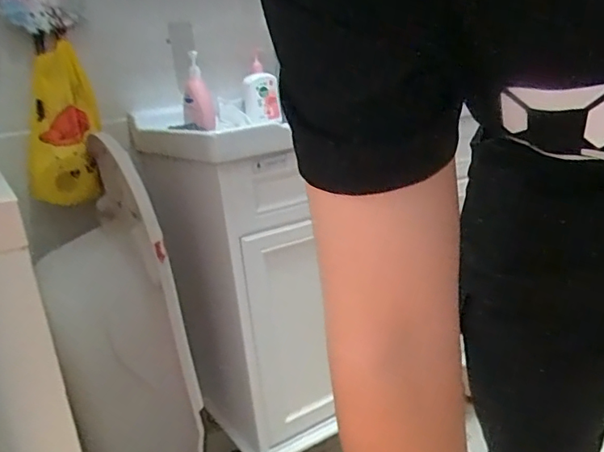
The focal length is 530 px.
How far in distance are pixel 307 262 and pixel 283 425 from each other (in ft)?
1.087

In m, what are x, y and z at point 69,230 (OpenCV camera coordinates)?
(-0.465, 0.009, 1.053)

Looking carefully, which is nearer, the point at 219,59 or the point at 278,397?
the point at 278,397

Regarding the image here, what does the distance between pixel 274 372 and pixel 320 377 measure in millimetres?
123

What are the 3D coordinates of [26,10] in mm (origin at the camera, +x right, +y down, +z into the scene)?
(-525, -411, 1001)

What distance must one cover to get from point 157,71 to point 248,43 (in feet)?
0.799

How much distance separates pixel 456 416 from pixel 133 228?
0.731 m

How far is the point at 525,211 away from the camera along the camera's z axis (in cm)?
51.5

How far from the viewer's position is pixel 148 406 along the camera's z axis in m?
0.915

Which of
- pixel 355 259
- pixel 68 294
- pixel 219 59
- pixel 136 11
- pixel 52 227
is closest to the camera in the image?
pixel 355 259

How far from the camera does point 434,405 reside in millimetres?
315

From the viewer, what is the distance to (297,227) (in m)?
0.958

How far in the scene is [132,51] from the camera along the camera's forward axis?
3.762 feet

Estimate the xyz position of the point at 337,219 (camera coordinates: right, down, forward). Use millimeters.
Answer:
(20, -4, 301)

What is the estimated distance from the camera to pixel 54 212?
1.014 meters

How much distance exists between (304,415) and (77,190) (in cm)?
64.5

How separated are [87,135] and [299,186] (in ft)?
1.583

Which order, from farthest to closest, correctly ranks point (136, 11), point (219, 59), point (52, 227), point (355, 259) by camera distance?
point (219, 59), point (136, 11), point (52, 227), point (355, 259)

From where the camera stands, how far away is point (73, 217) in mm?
1067

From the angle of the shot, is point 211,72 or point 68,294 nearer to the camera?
point 68,294

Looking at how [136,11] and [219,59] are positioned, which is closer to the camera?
[136,11]

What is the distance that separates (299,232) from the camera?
3.149 feet

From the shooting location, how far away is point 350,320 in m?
0.311
